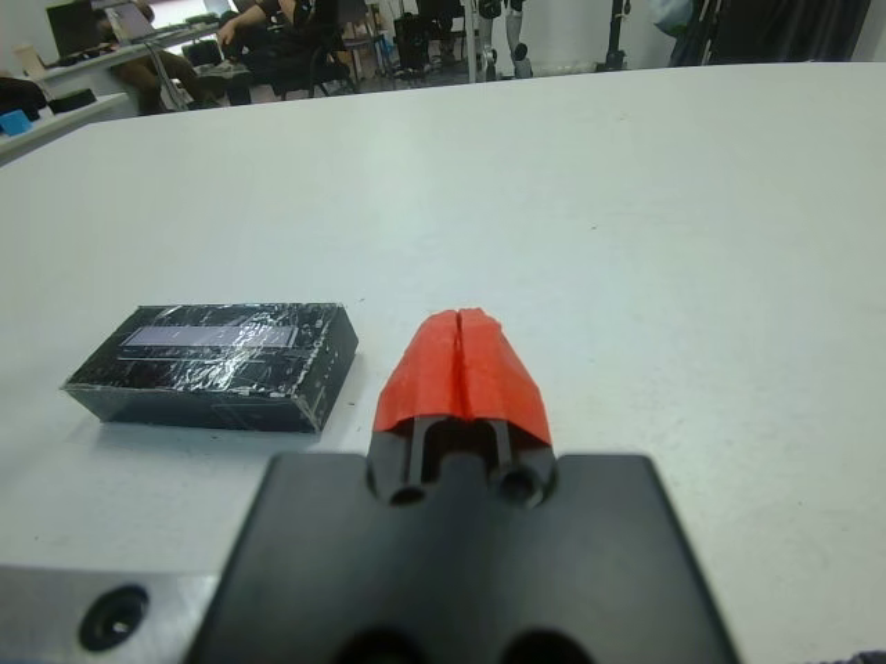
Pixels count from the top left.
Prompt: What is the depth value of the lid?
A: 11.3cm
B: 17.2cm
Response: B

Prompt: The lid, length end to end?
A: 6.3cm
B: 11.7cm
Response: B

